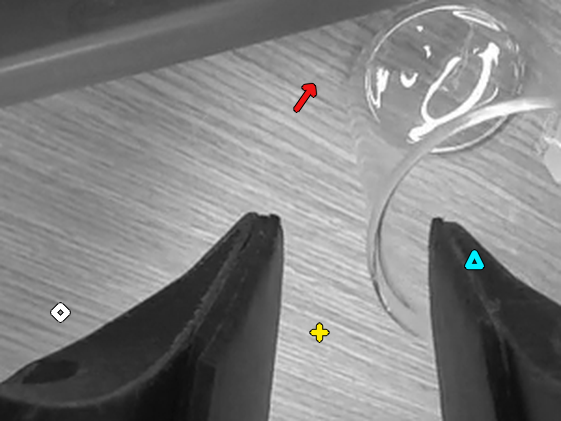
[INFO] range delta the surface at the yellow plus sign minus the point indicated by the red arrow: 1.9 inches.
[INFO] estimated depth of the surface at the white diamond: 9.1 inches.
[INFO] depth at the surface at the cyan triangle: 4.4 inches.
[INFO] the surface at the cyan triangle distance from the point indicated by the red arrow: 3.6 inches.
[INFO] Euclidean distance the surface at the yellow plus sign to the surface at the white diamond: 3.1 inches.
